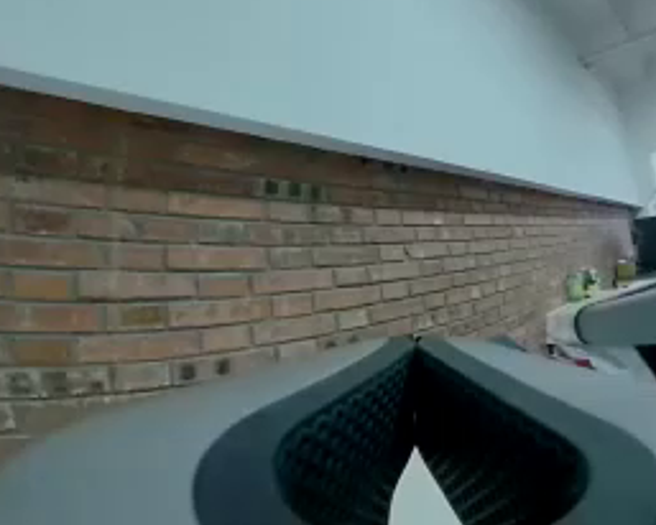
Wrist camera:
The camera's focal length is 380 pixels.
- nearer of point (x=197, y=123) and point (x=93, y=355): Point (x=93, y=355)
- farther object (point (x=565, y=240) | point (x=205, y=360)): Point (x=565, y=240)
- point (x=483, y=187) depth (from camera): 163.9cm
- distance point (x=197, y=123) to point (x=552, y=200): 213.6cm
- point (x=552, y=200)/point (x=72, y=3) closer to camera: Point (x=72, y=3)
